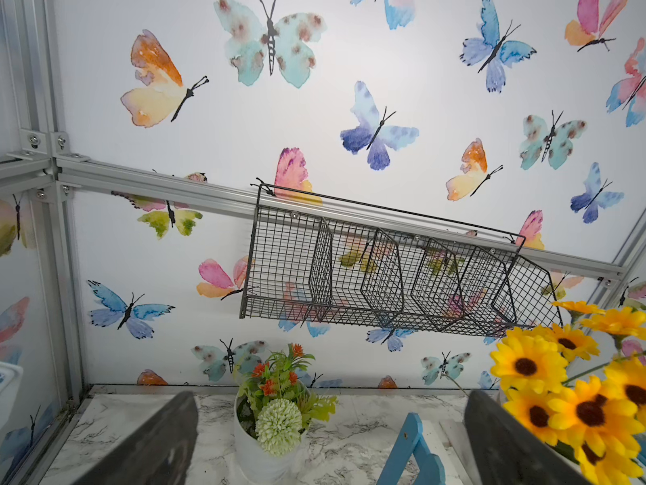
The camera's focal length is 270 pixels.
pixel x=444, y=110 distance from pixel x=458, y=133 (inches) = 2
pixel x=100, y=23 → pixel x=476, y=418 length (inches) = 21
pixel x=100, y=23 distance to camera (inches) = 14
